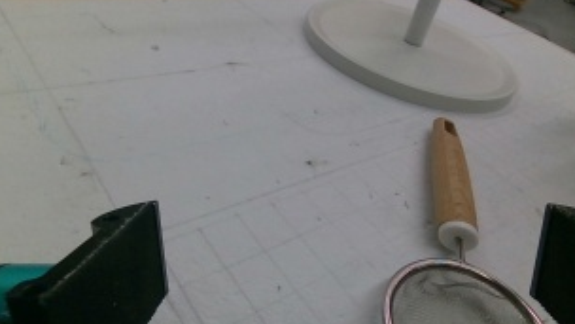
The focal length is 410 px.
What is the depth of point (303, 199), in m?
0.215
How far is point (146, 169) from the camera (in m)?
0.206
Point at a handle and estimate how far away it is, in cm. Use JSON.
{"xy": [451, 188], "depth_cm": 21.9}
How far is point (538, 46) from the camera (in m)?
0.532
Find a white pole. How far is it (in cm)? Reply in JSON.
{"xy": [415, 36], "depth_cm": 38.7}
